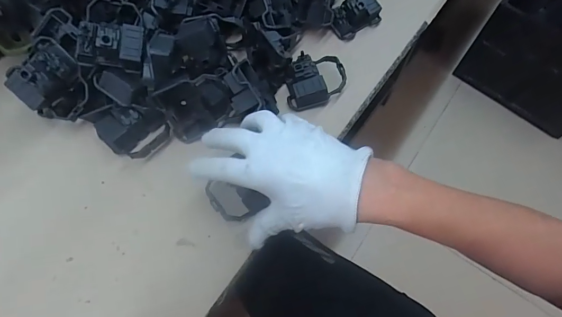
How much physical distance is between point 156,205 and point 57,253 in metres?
0.103

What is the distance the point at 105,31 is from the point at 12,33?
0.121 meters

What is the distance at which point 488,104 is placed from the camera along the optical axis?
4.280 feet

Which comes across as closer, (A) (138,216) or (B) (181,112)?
(A) (138,216)

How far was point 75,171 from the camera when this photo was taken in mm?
388

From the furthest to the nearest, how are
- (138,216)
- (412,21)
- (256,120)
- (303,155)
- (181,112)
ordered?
(412,21) > (181,112) > (138,216) > (256,120) > (303,155)

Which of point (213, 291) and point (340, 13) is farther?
point (340, 13)

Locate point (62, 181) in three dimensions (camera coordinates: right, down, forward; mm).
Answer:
(-241, 25, 384)

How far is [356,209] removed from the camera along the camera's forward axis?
0.264 metres

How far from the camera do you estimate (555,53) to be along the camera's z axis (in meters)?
1.064

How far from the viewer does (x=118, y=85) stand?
368mm

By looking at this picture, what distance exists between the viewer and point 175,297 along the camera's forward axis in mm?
336

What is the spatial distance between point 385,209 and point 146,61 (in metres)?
0.274

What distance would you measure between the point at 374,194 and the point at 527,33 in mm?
1157

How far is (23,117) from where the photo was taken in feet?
1.363

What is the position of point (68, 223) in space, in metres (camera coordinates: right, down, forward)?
(-0.221, 0.067, 0.361)

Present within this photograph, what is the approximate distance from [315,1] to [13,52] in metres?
0.368

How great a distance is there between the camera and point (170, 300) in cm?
33.5

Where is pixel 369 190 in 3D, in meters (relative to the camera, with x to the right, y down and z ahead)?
(0.068, 0.024, 0.269)

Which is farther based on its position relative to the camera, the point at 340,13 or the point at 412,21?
the point at 412,21

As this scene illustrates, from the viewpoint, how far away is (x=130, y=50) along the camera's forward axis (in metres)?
0.364

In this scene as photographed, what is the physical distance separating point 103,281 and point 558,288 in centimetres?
40.1

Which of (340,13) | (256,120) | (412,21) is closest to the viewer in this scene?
(256,120)
